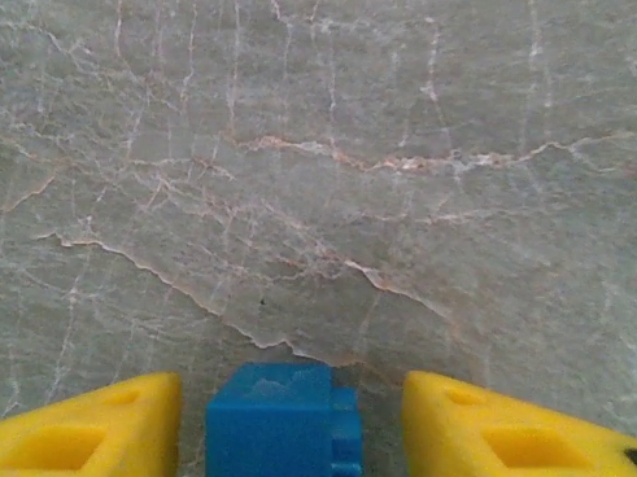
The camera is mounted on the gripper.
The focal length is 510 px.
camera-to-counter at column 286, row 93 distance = 112 mm
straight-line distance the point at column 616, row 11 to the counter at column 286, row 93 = 75 mm
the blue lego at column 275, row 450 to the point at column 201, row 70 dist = 81 mm
